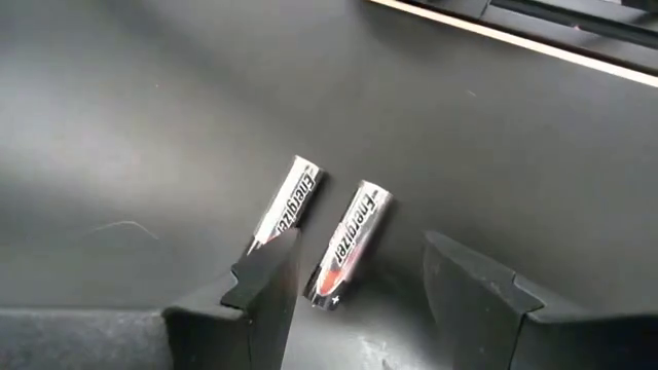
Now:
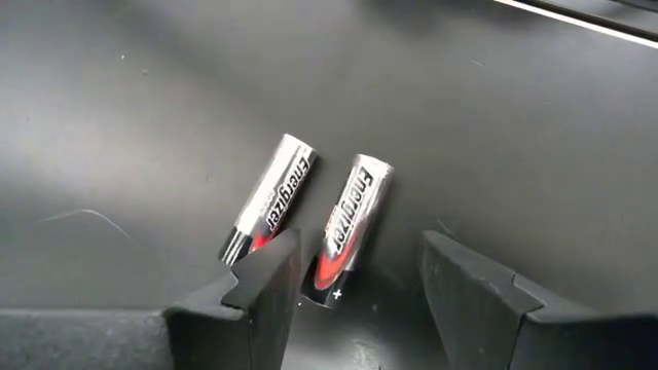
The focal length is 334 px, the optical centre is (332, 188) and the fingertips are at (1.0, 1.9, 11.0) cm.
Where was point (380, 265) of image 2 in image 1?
[379, 274]
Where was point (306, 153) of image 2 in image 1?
[314, 172]
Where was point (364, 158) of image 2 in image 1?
[367, 185]
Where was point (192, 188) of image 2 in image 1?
[218, 204]
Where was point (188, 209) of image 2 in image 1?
[212, 220]
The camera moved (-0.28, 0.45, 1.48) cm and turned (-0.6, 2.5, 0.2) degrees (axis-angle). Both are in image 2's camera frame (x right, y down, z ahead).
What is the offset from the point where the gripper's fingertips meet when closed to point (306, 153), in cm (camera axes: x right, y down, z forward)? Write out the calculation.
In image 1: (314, 172)
Lens distortion: small
With the camera's turn undone = (314, 172) rotated by (0.6, -2.5, -0.2) degrees = (299, 169)
Disparity in y = 169 - 153 = 16 px
Pixels from centre = 169 - 188 = -19 px
Depth = (focal length * move down - pixels from centre * move ahead) / disparity = (334 * 0.45 - (-19) * 1.48) / 16 = (150.3 - (-28.12)) / 16 = 178.42 / 16 = 11.2 cm
Right of the camera = (x - centre x) * depth / focal length = (306 - 332) * 11.2 / 334 = -0.9 cm
Down from the camera = (y - centre y) * depth / focal length = (153 - 188) * 11.2 / 334 = -1.2 cm
From the fingertips = (right, down, depth) - fingertips = (-0.9, -1.2, 11.2) - (1.0, 1.9, 11.0) = (-1.9, -3.1, 0.2) cm
Between the fingers? no
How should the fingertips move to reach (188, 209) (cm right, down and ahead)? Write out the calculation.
In image 1: (212, 220)
Lens distortion: small
With the camera's turn undone = (212, 220) rotated by (0.6, -2.5, -0.2) degrees = (196, 217)
Disparity in x = 196 - 188 = 8 px, too small to triangulate
Depth ~ 12.1 cm
Right of the camera = (x - centre x) * depth / focal length = (188 - 332) * 12.1 / 334 = -5.2 cm
Down from the camera = (y - centre y) * depth / focal length = (209 - 188) * 12.1 / 334 = 0.8 cm
From the fingertips = (right, down, depth) - fingertips = (-5.2, 0.8, 12.1) - (1.0, 1.9, 11.0) = (-6.2, -1.1, 1.1) cm
Between the fingers? no
